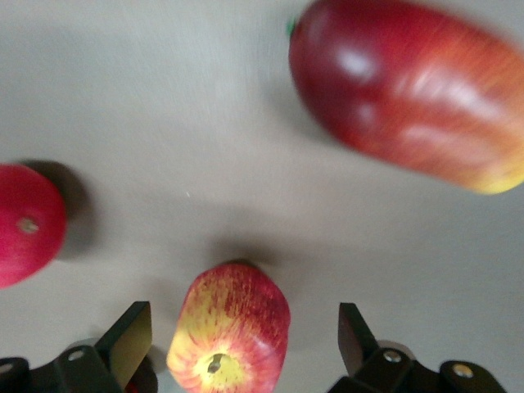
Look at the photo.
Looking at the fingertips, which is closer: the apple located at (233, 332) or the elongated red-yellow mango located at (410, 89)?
Relative to the fingertips, the closer of the apple located at (233, 332) and the elongated red-yellow mango located at (410, 89) is the apple.
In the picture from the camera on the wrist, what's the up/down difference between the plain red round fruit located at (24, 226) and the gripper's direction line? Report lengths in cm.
From the hand camera's perspective, the plain red round fruit located at (24, 226) is offset from the gripper centerline by 4.7 cm up.
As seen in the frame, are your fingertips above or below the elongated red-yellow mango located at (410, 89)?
In the frame, the fingertips are below the elongated red-yellow mango located at (410, 89).
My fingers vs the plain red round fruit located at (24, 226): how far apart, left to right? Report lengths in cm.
The arm's lateral step to align the jaws with the plain red round fruit located at (24, 226) is 12.1 cm left.
